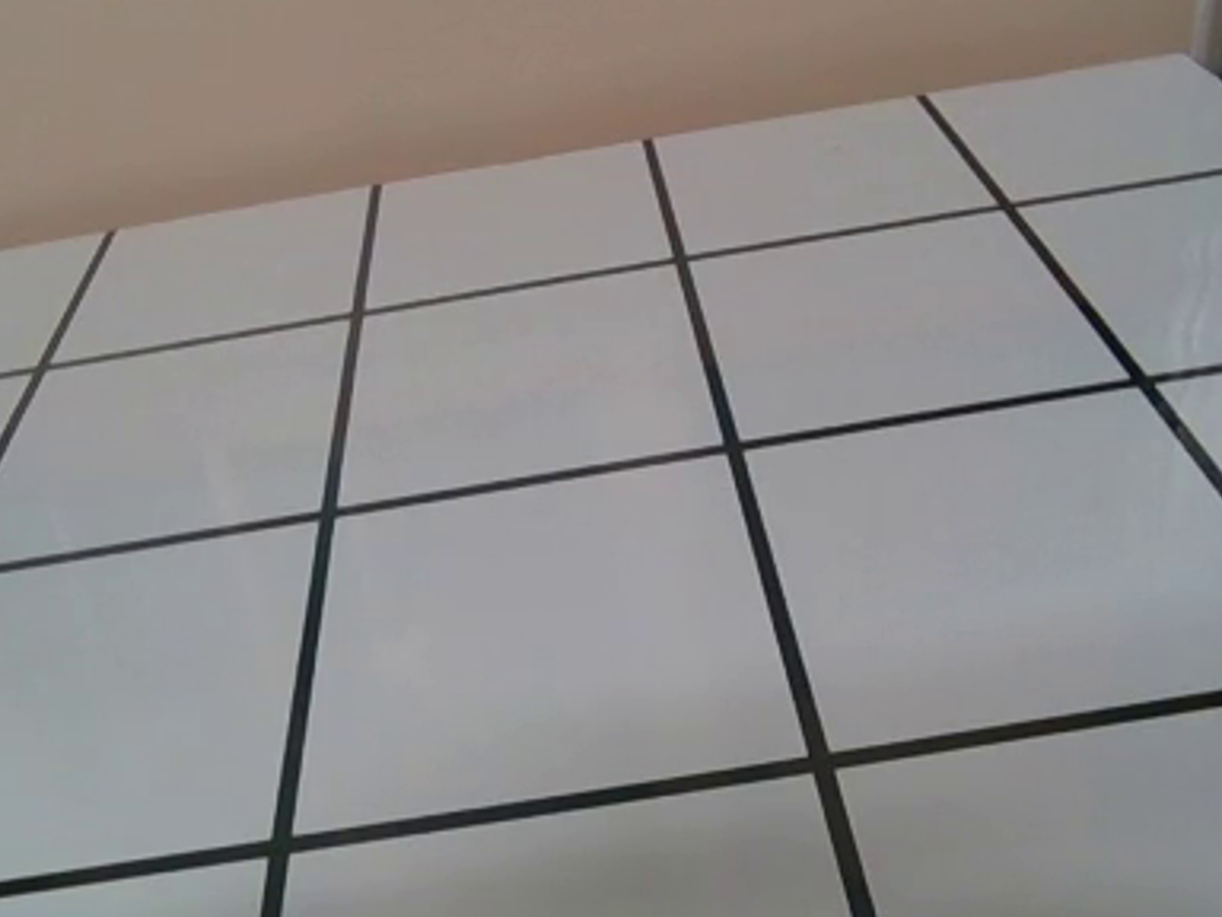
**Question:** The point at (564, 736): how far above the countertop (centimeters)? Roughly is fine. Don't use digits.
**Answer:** Zero centimetres.

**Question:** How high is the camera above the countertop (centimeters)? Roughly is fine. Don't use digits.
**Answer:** Eighteen centimetres.

